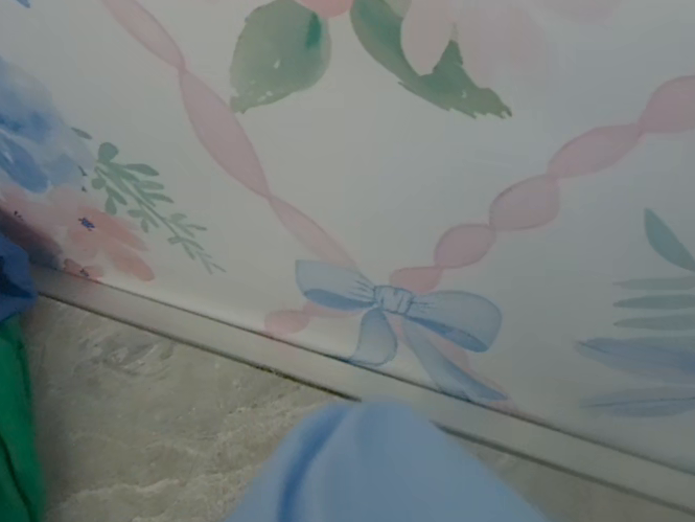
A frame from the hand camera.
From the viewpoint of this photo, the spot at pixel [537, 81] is 30 centimetres away.
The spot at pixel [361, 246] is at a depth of 45 centimetres.
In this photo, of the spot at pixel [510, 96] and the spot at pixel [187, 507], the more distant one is the spot at pixel [187, 507].
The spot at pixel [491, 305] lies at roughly 45 centimetres from the camera.
